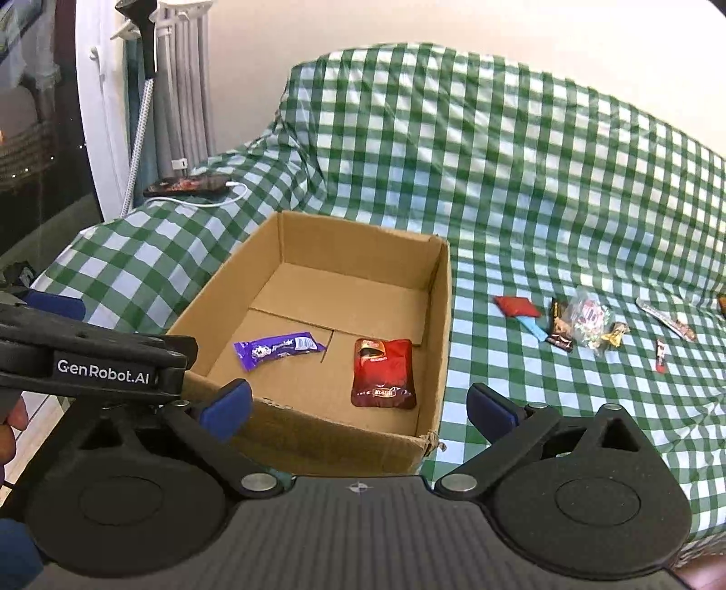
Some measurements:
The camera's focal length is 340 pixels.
**Does the spot at pixel (380, 117) lie beyond 32 centimeters of the camera? Answer in JSON.**
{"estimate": true}

**Can you tell how far the spot at pixel (615, 203) is from the camera, in centimetres? Answer in JSON.**
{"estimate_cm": 60.3}

**Tell which is farther away: the spot at pixel (93, 277) or the spot at pixel (620, 417). Answer in JSON.**
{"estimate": "spot at pixel (93, 277)"}

**Along the viewing direction, how far away is the spot at pixel (343, 237), in centimetres? Answer in JSON.**
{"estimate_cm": 53.3}

**So how far away from us is the spot at pixel (256, 348) in this picture, in centimetres? Answer in JSON.**
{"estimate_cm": 38.6}

**So is the spot at pixel (272, 266) further from the camera than 80 centimeters, would you say? Answer in JSON.**
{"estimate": false}

